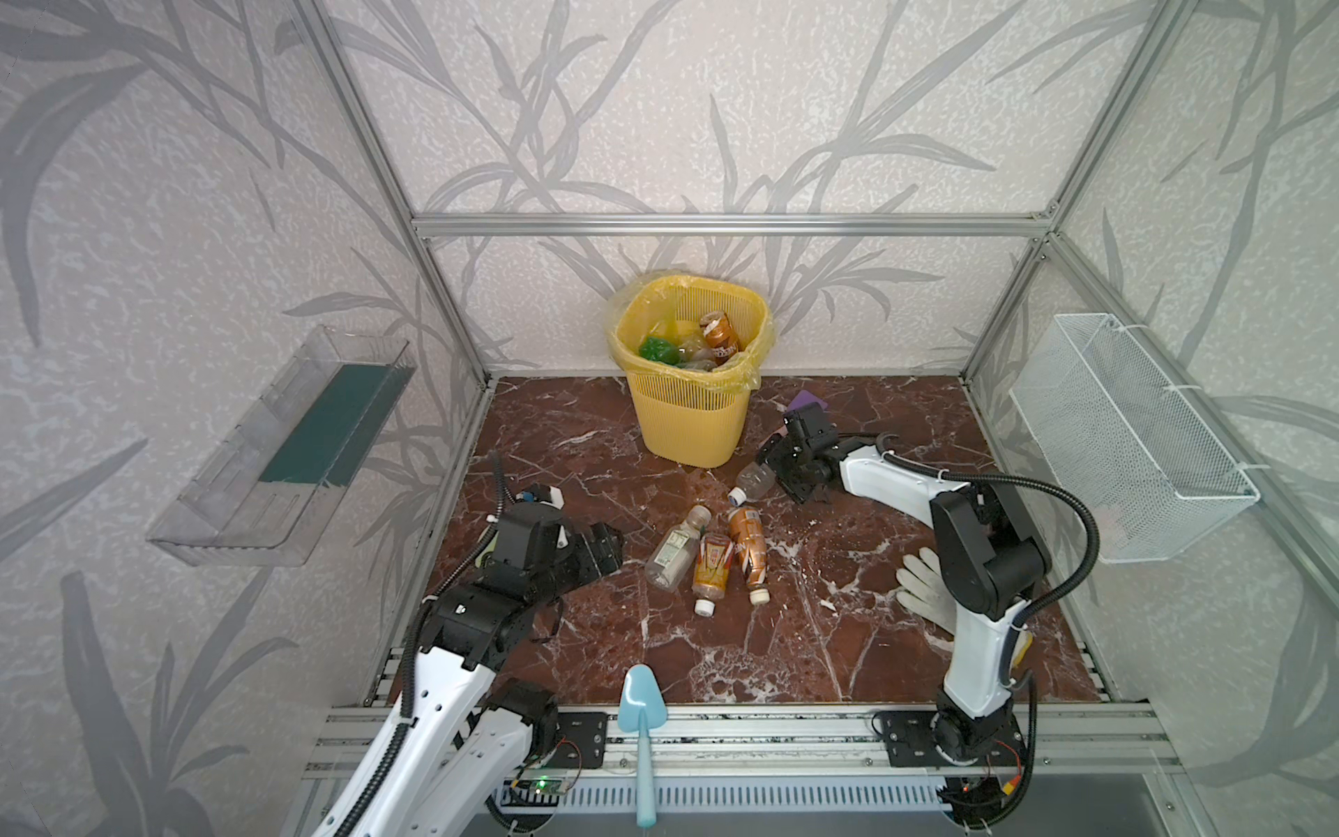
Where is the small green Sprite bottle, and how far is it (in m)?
(660, 349), 1.002 m
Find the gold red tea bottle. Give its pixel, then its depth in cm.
(713, 559), 88.0 cm
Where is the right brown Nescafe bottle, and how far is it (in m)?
(722, 339), 1.010 m
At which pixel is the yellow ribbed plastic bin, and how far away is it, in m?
(700, 413), 0.904 m
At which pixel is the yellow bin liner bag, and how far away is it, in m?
(640, 302), 0.962 m
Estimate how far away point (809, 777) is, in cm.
73.3
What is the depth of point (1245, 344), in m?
0.653
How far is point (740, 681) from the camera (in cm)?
80.9
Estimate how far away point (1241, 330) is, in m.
0.657
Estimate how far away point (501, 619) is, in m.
0.498
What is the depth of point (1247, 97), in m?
0.647
